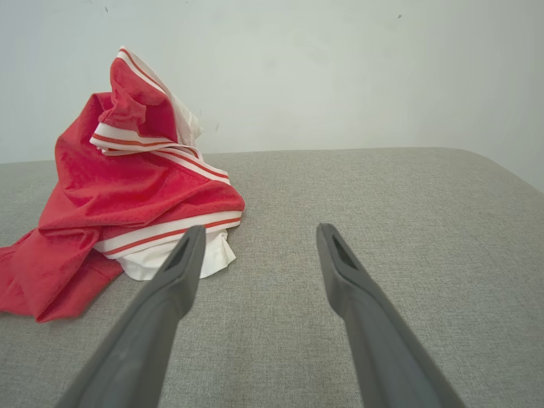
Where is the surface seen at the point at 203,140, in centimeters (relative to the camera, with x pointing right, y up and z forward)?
(-16.5, 15.1, 67.5)

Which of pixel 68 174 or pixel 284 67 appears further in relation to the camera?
pixel 284 67

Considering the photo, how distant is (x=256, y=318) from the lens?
0.20m

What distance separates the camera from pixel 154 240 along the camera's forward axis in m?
0.23

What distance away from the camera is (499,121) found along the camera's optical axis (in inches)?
24.89

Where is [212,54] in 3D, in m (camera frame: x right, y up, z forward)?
(-0.122, 0.310, 0.590)

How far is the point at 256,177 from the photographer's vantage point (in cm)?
38.2

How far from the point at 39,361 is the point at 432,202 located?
15.62 inches

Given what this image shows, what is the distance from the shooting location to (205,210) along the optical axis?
0.25 metres

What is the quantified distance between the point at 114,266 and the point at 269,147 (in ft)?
1.65

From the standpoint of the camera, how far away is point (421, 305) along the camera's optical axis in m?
0.21

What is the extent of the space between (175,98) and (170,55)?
1.317 feet

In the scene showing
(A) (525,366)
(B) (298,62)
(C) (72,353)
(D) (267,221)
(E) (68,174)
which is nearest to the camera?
(A) (525,366)

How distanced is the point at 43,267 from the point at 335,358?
8.91 inches

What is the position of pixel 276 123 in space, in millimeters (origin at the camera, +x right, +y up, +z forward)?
(10, 185, 653)

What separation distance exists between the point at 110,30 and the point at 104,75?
0.288ft

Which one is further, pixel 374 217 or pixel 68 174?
pixel 374 217

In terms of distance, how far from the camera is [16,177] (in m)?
0.43

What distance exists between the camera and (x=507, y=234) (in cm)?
27.0

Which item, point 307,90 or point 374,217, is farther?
point 307,90

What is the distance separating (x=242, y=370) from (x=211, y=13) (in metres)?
0.62

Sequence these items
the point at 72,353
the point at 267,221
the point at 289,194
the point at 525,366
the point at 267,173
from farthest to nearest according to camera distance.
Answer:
the point at 267,173, the point at 289,194, the point at 267,221, the point at 72,353, the point at 525,366

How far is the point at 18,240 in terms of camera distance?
273mm
